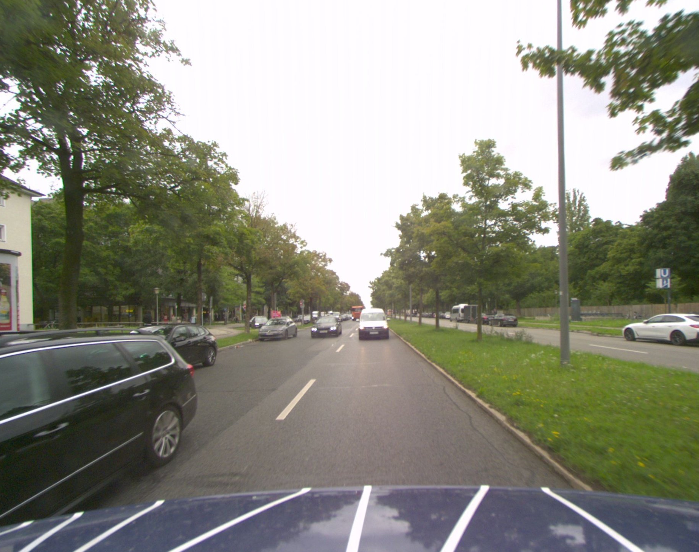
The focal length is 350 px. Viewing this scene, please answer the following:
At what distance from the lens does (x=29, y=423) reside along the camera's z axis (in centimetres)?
247

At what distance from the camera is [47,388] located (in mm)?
2651

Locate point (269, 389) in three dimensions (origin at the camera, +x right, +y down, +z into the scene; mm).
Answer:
(-1794, 2600, 7761)

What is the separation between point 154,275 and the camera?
40.8m

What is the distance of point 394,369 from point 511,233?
628 centimetres

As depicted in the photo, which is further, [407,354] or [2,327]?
[2,327]

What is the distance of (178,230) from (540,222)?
39.4 feet

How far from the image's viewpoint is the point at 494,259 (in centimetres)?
1165

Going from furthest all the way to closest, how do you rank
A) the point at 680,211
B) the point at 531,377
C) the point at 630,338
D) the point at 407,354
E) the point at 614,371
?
1. the point at 680,211
2. the point at 630,338
3. the point at 407,354
4. the point at 614,371
5. the point at 531,377

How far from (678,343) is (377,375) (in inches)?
588

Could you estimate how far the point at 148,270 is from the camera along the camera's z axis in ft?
134

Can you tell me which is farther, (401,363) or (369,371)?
(401,363)

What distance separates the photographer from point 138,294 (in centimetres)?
4939

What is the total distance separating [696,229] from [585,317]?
18309 mm

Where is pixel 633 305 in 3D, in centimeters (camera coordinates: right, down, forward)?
(3637, 373, 4207)

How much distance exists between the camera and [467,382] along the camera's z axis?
6.60 m

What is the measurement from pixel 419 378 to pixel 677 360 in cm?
883

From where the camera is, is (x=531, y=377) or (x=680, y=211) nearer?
(x=531, y=377)

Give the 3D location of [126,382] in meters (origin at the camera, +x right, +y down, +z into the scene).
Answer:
(-2.19, 1.06, 3.46)

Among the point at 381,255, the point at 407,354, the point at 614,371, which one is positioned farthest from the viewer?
the point at 381,255

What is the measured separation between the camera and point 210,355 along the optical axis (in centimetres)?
1136

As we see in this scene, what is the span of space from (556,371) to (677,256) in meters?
44.1

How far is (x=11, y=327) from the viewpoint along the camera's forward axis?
13.9 m
